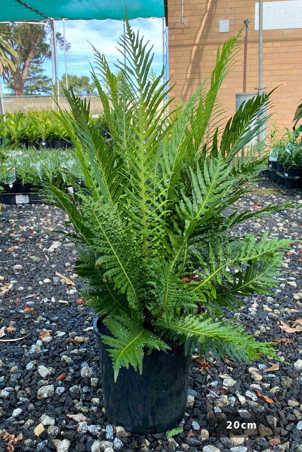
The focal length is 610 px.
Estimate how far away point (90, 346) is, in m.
1.697
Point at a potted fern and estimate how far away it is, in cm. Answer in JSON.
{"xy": [164, 231], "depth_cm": 119.5}
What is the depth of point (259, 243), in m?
1.187
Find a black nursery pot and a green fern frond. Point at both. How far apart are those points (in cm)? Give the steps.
Black nursery pot: pixel (144, 389), depth ≈ 127.6 cm
Green fern frond: pixel (219, 337), depth ≈ 105.2 cm
Gap in the image plane ≈ 19.8 cm
Depth gap = 127.6 - 105.2 = 22.4 cm
Distance = √(gap in the image plane² + depth gap²) = √(19.8² + 22.4²) = 29.9 cm
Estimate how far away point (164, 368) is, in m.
1.264
